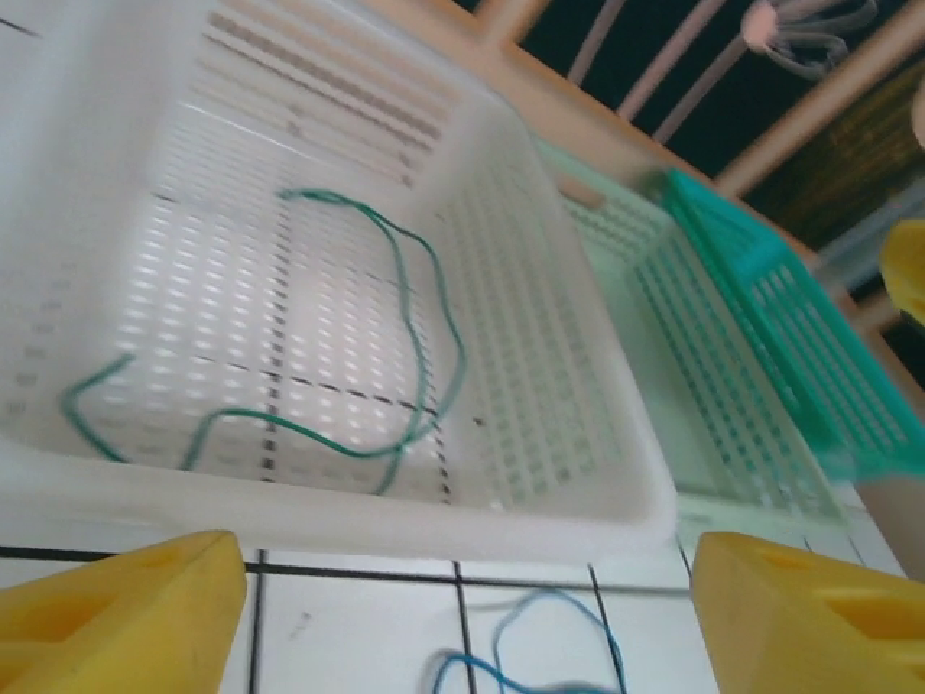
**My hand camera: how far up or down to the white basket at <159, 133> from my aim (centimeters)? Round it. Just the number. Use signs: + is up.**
4

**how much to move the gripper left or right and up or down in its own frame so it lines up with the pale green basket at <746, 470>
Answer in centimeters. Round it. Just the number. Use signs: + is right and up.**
[23, -22]

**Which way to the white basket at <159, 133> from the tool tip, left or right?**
left

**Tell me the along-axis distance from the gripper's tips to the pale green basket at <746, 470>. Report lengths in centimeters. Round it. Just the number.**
30

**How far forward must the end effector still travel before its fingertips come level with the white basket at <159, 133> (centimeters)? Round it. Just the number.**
29

